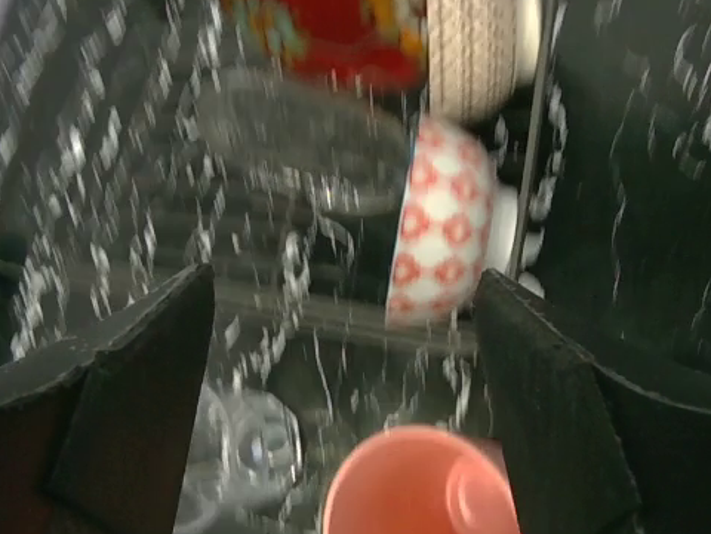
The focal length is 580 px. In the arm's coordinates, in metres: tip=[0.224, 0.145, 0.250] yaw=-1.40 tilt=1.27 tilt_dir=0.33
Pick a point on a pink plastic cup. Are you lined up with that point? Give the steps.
Pink plastic cup: at (419, 490)
Going straight down, the gripper lands at: (529, 361)
Error right in the picture ≈ -0.056 m
Error up in the picture ≈ -0.068 m
Picture right, in the arm's axes = (cos(yaw), sin(yaw)) = (cos(-1.40), sin(-1.40)) = (0.170, -0.985)
Picture up, in the arm's axes = (-sin(yaw), cos(yaw)) = (0.985, 0.170)
Move = error right · picture right + error up · picture up = -0.056 · (0.170, -0.985) + (-0.068) · (0.985, 0.170) = (-0.076, 0.044) m
Target = tip + move = (0.224, 0.145) + (-0.076, 0.044) = (0.148, 0.189) m
Length of the move = √((-0.076)² + 0.044²) = 0.088 m
Lined up (within 0.02 m)? 0.088 ≥ 0.02, so no
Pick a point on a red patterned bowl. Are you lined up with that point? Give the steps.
Red patterned bowl: at (331, 6)
Going straight down, the gripper lands at: (529, 361)
Error right in the picture ≈ -0.085 m
Error up in the picture ≈ 0.227 m
Picture right, in the arm's axes = (cos(yaw), sin(yaw)) = (cos(-1.40), sin(-1.40)) = (0.170, -0.985)
Picture up, in the arm's axes = (-sin(yaw), cos(yaw)) = (0.985, 0.170)
Move = error right · picture right + error up · picture up = -0.085 · (0.170, -0.985) + 0.227 · (0.985, 0.170) = (0.209, 0.122) m
Target = tip + move = (0.224, 0.145) + (0.209, 0.122) = (0.433, 0.267) m
Length of the move = √(0.209² + 0.122²) = 0.242 m
Lined up (within 0.02 m)? 0.242 ≥ 0.02, so no
